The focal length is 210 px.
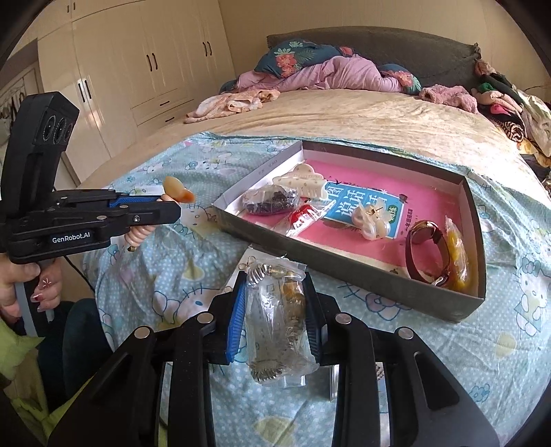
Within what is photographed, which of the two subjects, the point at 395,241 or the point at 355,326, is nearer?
the point at 355,326

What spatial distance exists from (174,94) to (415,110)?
227.9cm

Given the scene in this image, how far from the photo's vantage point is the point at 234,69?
2.31 meters

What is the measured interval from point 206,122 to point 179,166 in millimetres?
556

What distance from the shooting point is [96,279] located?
240 mm

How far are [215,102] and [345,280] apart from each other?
44.60 inches

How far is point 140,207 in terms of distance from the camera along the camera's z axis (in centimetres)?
13.2

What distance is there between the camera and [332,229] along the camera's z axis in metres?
0.23

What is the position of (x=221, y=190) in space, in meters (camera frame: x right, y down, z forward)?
(-0.087, -0.059, 0.341)

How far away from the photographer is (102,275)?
247mm

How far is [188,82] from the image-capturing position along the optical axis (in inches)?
74.20

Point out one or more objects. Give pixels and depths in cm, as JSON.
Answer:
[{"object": "brown watch", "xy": [425, 251], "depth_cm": 18.3}]

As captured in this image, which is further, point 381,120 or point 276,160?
point 381,120

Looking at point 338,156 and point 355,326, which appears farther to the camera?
point 338,156

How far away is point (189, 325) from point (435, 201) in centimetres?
32.3

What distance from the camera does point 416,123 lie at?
0.51m

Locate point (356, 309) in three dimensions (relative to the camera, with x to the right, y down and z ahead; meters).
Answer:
(0.071, 0.072, 0.161)

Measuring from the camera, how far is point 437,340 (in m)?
0.12
